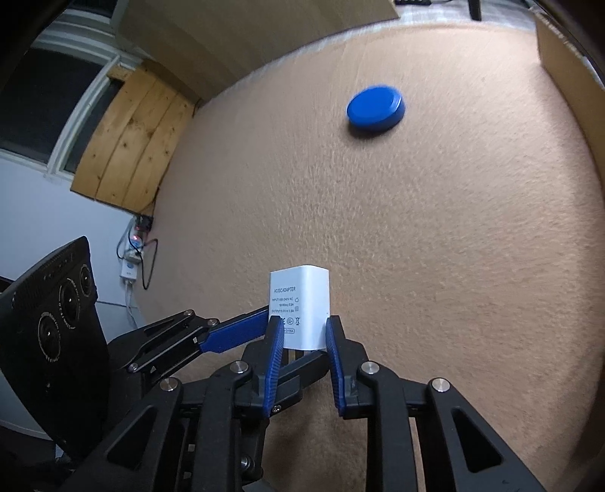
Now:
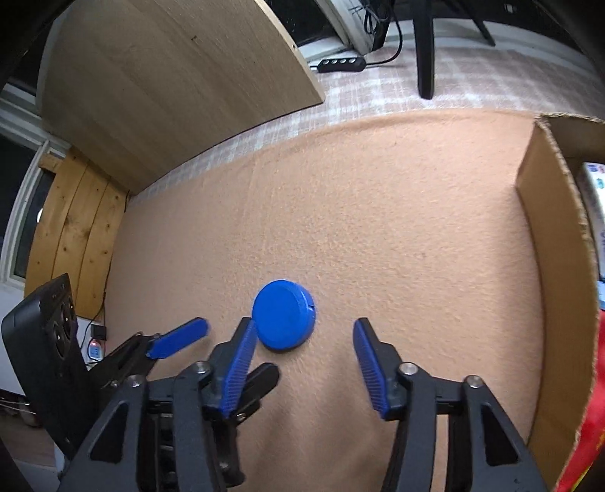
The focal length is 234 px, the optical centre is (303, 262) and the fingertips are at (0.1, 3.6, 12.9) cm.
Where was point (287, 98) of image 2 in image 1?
[371, 10]
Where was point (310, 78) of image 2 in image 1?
[390, 2]
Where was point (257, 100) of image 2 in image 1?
[346, 10]
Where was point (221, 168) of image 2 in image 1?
[311, 54]
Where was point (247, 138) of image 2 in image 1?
[335, 38]
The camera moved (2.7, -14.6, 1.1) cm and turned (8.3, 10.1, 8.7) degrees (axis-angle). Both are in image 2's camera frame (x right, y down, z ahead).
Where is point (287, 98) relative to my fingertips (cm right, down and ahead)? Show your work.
Match in image 1: (371, 10)
Lens distortion: too large to triangulate
Depth by eye ≈ 21.6 cm
Right of the camera ≈ -1.8 cm
Down from the camera ≈ -18.4 cm
Offset = (right, down, depth) − fingertips = (-1.8, -18.4, 21.6) − (0.1, 3.6, 12.9) = (-1.9, -22.0, 8.7) cm
Is that point where the fingertips would close? no
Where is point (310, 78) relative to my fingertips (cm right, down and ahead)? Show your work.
Match in image 1: (390, 2)
Lens distortion: too large to triangulate
Depth by eye ≈ 18.8 cm
Right of the camera ≈ 0.7 cm
Down from the camera ≈ -19.2 cm
Offset = (right, down, depth) − fingertips = (0.7, -19.2, 18.8) − (0.1, 3.6, 12.9) = (0.6, -22.8, 5.9) cm
Is that point where the fingertips would close? no
